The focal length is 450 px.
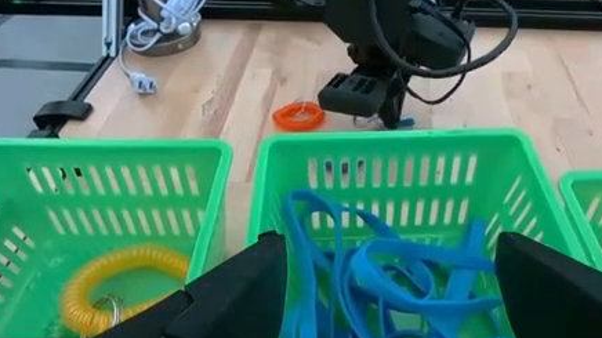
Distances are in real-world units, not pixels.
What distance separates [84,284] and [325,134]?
118 mm

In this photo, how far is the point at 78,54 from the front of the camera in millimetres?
2258

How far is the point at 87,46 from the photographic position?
2.315m

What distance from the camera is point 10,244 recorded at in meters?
0.210

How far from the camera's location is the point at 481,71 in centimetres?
55.5

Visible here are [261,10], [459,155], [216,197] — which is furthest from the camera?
[261,10]

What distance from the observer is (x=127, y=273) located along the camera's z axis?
0.677ft

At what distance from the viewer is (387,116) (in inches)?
17.14

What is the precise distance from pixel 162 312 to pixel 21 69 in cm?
252.2

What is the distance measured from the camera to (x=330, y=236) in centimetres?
21.0

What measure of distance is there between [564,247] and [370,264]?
2.91 inches

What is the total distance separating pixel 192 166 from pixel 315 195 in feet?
0.178

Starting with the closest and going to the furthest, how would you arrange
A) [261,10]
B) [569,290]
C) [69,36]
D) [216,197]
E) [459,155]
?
[569,290] < [216,197] < [459,155] < [261,10] < [69,36]

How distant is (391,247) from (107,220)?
5.27 inches

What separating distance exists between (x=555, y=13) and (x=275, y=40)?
0.413 metres

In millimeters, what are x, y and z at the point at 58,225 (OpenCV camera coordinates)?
(-114, 27, 223)

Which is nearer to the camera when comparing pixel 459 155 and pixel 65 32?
pixel 459 155

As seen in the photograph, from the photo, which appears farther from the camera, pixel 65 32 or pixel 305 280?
pixel 65 32

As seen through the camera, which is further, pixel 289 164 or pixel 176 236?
pixel 176 236

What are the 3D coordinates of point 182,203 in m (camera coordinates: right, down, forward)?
(-0.053, 0.016, 0.209)

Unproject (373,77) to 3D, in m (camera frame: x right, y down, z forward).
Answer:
(0.069, -0.086, 0.416)

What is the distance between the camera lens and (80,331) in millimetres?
182

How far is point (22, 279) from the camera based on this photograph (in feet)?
0.695
